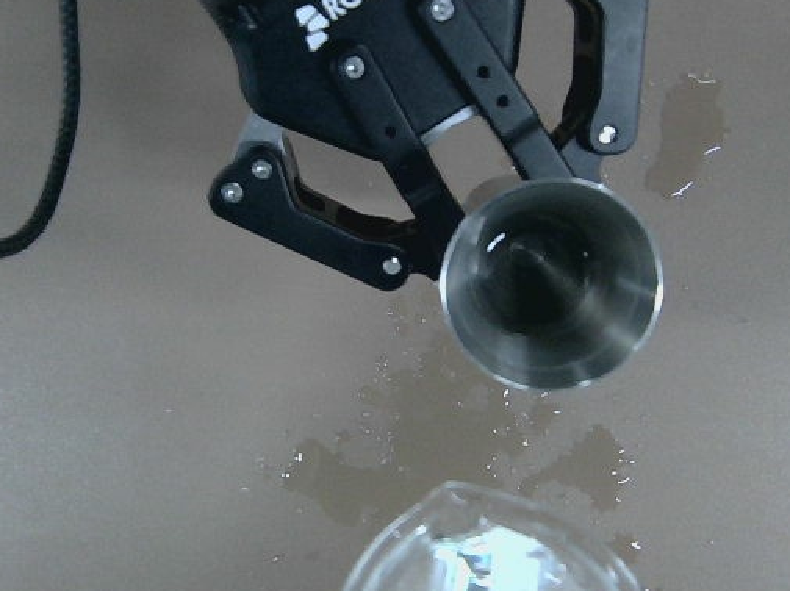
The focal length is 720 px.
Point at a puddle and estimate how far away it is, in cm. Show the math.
Pixel: (692, 121)
Opposite edges: (676, 198), (706, 73)
Size in pixels = sqrt((706 - 676)^2 + (198 - 73)^2) = 129 px
True size: about 6.3 cm
Depth = focal length * true size / size in pixels = 720 * 6.3 / 129 = 35.2 cm
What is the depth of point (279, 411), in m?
0.379
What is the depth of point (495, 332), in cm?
17.5
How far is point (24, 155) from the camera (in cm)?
38.0
